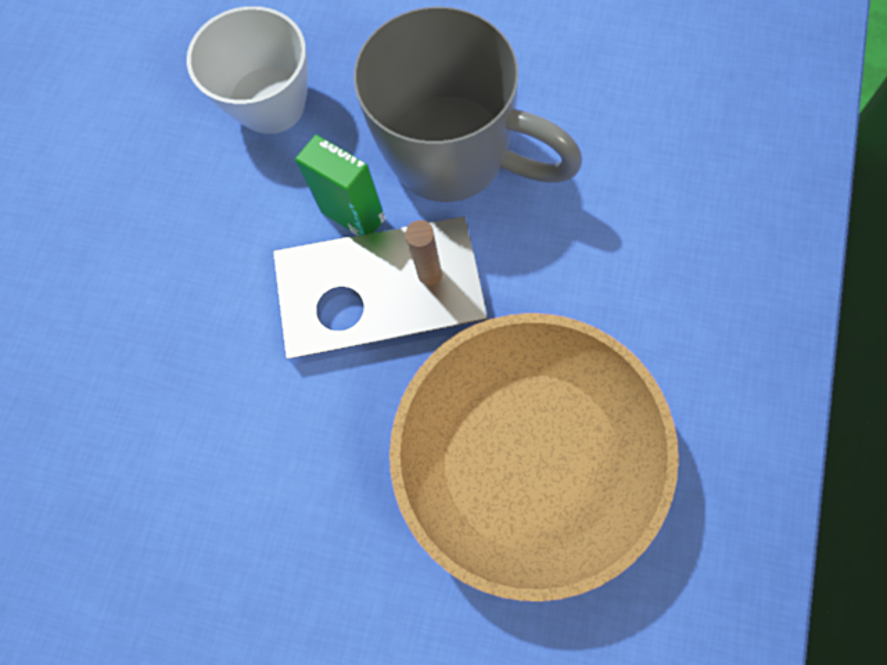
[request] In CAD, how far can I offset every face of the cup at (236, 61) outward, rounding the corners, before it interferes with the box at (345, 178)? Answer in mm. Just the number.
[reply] 38
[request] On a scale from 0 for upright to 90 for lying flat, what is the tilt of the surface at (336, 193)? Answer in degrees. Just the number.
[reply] 0
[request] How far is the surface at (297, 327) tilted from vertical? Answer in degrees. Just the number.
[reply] 90
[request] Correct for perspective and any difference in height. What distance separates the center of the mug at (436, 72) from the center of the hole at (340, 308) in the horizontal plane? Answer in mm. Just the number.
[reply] 105
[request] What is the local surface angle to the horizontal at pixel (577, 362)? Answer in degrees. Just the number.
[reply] 53
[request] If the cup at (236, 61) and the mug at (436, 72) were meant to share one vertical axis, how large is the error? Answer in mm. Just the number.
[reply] 100
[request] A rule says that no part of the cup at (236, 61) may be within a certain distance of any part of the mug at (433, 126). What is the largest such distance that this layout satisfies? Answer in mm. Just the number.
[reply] 35
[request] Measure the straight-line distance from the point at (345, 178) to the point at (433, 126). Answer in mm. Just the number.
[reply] 81
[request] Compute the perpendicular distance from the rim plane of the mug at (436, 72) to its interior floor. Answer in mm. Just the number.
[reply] 59
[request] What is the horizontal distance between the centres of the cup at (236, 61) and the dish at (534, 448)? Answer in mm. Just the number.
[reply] 238
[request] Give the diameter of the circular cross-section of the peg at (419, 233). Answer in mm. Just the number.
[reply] 13
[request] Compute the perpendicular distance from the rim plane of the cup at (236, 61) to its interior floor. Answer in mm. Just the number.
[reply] 34
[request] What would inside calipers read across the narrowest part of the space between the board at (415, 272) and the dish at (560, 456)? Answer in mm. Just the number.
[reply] 15
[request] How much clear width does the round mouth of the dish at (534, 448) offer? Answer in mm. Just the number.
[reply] 113
